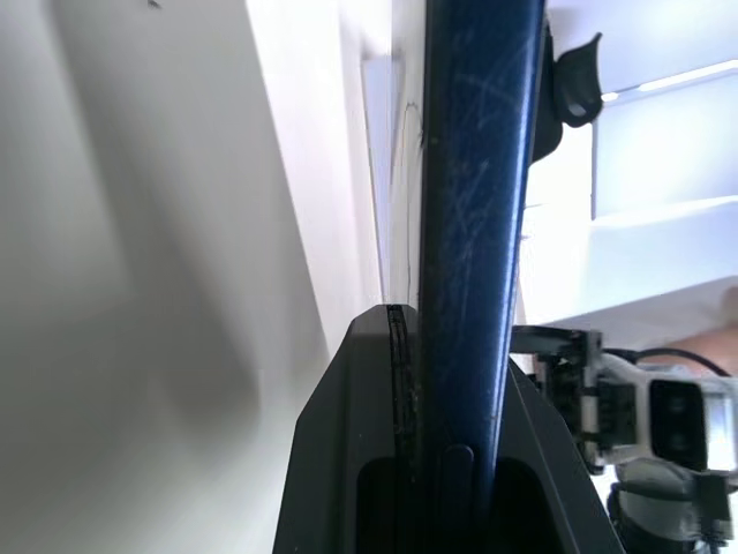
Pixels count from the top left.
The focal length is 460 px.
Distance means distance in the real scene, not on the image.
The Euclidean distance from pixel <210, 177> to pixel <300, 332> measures 55 mm.
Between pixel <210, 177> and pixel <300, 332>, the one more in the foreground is pixel <210, 177>.
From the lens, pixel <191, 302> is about 108 mm away.
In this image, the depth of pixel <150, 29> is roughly 111 mm.
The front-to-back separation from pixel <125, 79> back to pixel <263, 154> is 45 mm.
